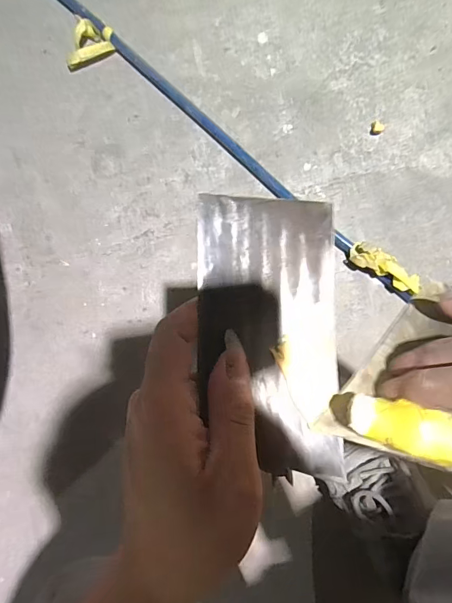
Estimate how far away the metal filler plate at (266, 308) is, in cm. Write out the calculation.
Edges: (261, 197), (273, 475)
Actual size ≈ 14.4 cm
Size in the image = sqrt((273 - 261)^2 + (475 - 197)^2) = 278 px
Focal length ≈ 400 px
Depth = focal length * actual size / size in the image = 400 * 14.4 / 278 = 20.7 cm
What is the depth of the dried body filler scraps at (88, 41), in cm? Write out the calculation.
Edges: (79, 18), (79, 69)
Actual size ≈ 6.4 cm
Size in the image = 69 - 18 = 51 px
Depth = focal length * actual size / size in the image = 400 * 6.4 / 51 = 50.2 cm
